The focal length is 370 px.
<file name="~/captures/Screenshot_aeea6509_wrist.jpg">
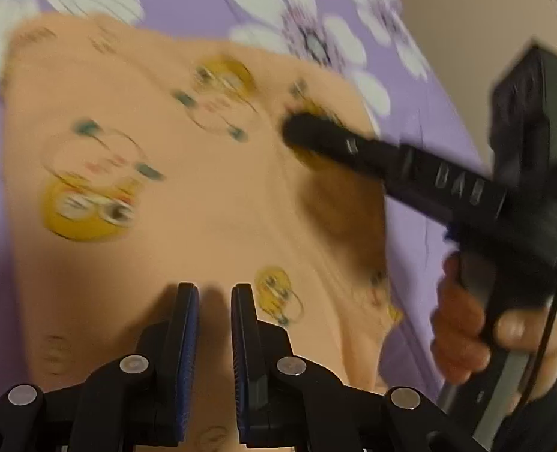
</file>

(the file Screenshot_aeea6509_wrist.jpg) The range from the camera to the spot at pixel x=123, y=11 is 204mm.
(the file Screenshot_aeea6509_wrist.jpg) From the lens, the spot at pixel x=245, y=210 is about 147mm away.
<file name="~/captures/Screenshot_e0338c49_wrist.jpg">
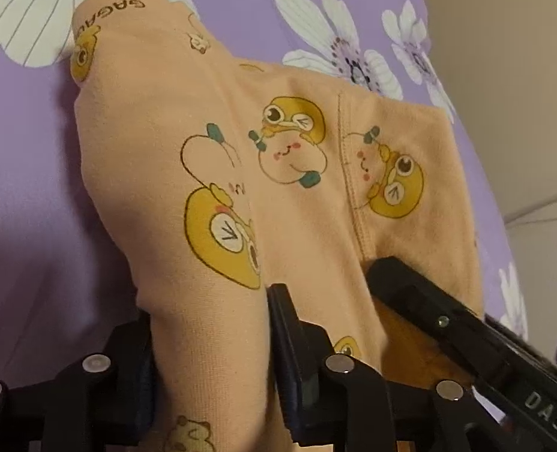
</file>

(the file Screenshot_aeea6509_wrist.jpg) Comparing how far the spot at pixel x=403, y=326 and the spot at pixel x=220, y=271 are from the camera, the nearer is the spot at pixel x=220, y=271.
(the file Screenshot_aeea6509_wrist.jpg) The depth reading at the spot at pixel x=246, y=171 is 153mm.
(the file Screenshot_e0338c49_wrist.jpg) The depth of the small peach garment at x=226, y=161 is 110mm.
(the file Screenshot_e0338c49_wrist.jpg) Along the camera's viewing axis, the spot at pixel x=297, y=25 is 291mm out.
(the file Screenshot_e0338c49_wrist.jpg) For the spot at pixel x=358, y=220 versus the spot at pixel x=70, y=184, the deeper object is the spot at pixel x=358, y=220.
